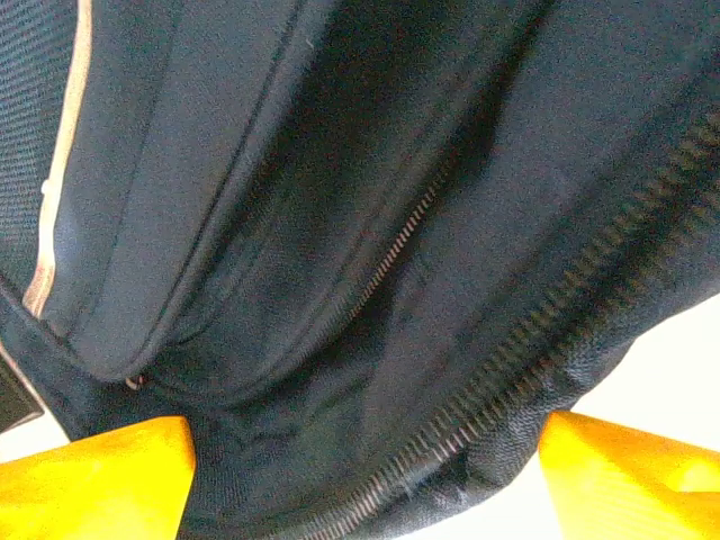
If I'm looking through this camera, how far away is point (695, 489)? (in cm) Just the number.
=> 6.5
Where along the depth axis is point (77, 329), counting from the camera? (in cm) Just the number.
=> 16.2
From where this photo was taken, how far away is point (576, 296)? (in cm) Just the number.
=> 8.5
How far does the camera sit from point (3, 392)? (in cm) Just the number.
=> 37.5
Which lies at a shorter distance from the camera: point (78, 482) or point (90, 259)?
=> point (78, 482)
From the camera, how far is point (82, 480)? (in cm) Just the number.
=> 6.8
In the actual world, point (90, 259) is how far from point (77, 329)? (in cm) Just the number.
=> 3.2
